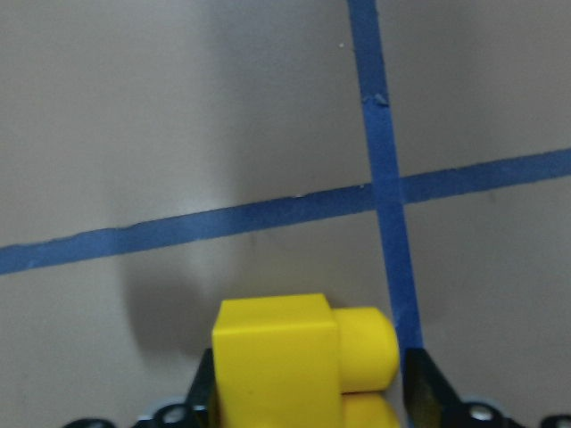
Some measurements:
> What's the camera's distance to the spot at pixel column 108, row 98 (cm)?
Approximately 15.6 cm
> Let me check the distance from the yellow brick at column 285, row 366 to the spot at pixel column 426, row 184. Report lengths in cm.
Approximately 8.7 cm
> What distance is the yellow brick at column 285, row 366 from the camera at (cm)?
Approximately 13.9 cm
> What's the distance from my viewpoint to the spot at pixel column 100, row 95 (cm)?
Approximately 15.5 cm
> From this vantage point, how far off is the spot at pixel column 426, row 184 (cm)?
Approximately 16.5 cm
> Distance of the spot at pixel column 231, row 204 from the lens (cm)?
Approximately 16.3 cm
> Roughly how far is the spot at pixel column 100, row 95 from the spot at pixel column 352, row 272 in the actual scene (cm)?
Approximately 12.0 cm
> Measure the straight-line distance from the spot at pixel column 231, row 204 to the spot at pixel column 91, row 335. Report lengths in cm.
Approximately 8.0 cm
